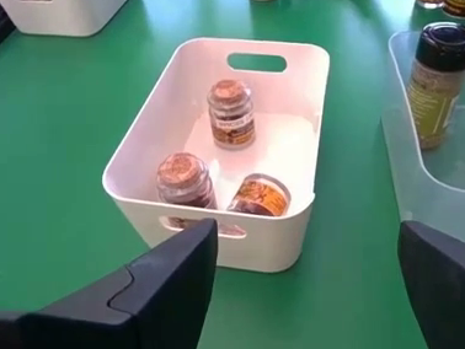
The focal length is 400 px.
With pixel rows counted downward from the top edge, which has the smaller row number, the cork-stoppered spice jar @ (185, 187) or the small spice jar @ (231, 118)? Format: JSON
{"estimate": "the small spice jar"}
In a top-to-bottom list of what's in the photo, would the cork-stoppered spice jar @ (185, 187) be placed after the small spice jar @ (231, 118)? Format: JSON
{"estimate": "yes"}
